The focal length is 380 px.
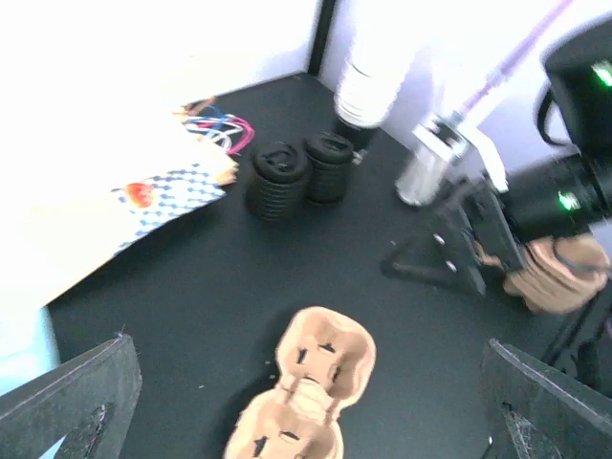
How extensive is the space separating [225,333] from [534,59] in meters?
0.617

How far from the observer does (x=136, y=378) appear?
9.5 centimetres

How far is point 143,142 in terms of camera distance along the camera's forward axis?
1.703 feet

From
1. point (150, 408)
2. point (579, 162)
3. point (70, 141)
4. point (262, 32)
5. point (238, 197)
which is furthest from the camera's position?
point (262, 32)

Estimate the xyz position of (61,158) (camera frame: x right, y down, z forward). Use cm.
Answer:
(-31.0, -9.3, 46.8)

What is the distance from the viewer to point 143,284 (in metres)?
0.474

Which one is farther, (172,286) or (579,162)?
(172,286)

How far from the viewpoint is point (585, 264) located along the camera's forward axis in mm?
515

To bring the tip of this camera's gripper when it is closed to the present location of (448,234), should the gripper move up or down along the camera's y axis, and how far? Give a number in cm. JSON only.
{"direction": "up", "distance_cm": 3.1}

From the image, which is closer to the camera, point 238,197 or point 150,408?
point 150,408

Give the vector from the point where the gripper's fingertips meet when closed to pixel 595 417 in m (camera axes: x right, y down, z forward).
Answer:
(0.044, -0.004, -0.037)

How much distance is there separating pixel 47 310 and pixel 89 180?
6.38 inches

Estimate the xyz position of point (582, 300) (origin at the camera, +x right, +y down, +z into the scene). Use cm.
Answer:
(38.3, 9.6, 51.5)

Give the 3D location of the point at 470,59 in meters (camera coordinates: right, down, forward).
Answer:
(0.287, -0.303, 0.654)

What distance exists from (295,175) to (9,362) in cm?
39.2

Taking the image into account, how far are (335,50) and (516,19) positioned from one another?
392mm

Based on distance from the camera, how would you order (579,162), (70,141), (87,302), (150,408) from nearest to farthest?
(579,162) → (150,408) → (87,302) → (70,141)

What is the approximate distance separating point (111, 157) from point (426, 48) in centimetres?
58.4

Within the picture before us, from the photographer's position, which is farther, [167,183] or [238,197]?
[238,197]

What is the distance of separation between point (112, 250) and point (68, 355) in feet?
0.408

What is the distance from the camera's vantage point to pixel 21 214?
41.2 centimetres

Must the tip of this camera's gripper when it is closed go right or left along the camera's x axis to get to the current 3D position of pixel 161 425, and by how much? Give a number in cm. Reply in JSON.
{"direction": "left", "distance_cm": 15.2}

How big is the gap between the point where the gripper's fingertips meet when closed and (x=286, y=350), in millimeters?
336

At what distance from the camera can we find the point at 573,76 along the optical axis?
211 millimetres

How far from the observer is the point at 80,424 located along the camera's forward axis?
3.05 inches

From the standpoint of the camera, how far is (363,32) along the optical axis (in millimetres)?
533

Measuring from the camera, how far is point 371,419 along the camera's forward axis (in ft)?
1.407
